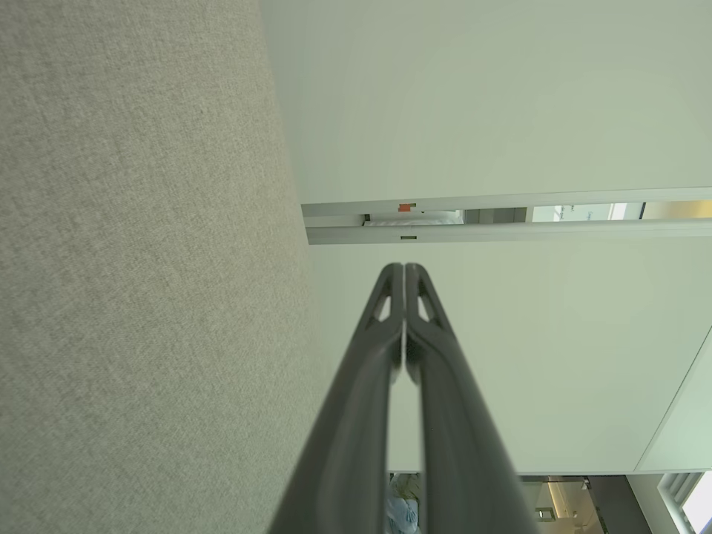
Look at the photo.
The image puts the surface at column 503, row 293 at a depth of 84.0cm.
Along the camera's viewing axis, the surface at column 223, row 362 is 26.9cm out.
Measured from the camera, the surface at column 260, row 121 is 34.2cm away.
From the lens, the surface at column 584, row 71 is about 55.1cm away.
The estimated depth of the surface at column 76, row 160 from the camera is 16.3cm.
